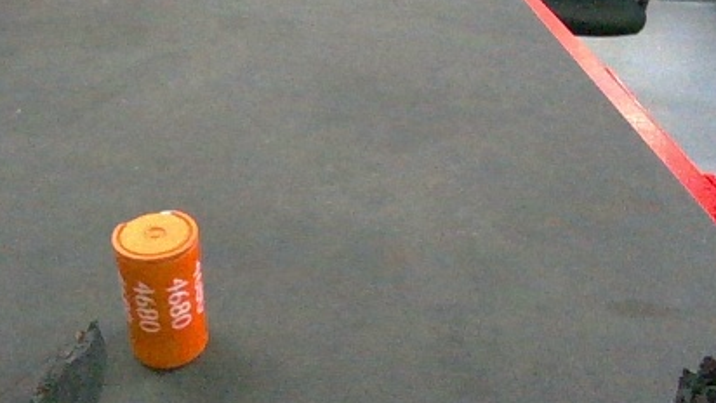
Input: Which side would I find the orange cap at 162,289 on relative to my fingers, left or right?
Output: left
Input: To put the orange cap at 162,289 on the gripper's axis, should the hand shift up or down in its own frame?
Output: down
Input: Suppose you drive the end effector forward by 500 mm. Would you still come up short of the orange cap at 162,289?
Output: no
